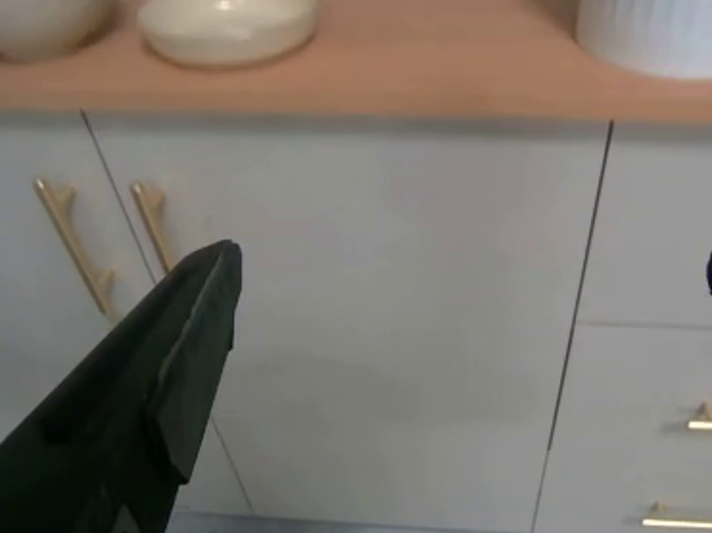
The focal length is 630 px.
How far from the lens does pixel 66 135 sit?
18.48 inches

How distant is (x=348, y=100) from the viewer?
392mm

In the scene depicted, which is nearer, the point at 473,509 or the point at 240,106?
the point at 240,106

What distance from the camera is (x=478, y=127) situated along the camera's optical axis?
16.15 inches

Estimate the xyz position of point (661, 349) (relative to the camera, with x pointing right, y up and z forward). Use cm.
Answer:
(27.2, -7.5, 52.8)

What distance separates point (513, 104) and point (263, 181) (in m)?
0.191

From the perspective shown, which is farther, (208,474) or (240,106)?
(208,474)

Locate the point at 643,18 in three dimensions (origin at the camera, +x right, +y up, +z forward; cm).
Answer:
(17.8, 15.4, 36.9)

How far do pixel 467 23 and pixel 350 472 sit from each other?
51.5 centimetres

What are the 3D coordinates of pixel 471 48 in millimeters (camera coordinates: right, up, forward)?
(82, 153, 435)

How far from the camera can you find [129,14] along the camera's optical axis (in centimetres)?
51.4

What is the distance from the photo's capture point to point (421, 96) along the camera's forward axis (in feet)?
1.253

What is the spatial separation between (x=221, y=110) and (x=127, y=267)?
20.4 cm

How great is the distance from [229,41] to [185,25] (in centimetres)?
9.4

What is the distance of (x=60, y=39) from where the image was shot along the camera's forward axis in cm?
45.6

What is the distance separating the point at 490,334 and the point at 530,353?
0.148 feet

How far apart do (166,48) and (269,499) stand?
0.588 meters

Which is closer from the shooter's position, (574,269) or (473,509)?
(574,269)

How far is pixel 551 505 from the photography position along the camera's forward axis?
737mm

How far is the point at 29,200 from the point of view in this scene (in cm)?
51.7

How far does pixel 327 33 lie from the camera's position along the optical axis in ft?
1.534
